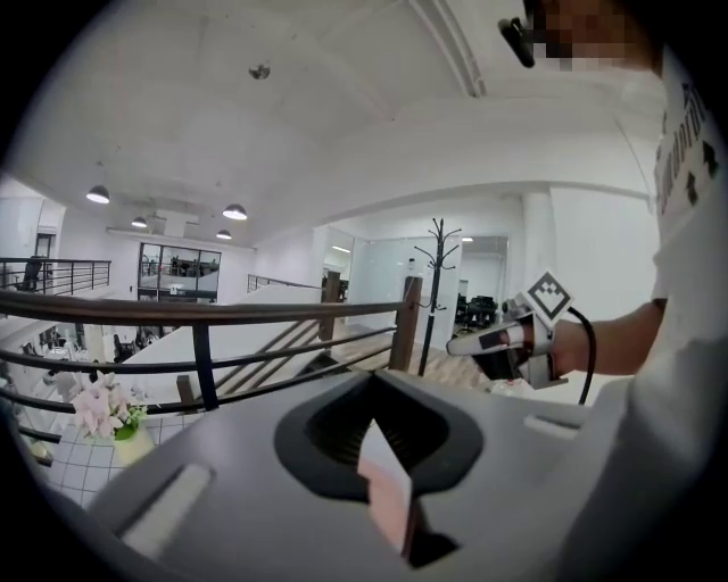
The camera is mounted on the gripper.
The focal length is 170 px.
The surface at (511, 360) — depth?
0.21 meters
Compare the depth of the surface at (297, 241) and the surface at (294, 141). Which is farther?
the surface at (297, 241)
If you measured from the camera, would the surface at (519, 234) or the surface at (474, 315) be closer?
the surface at (519, 234)
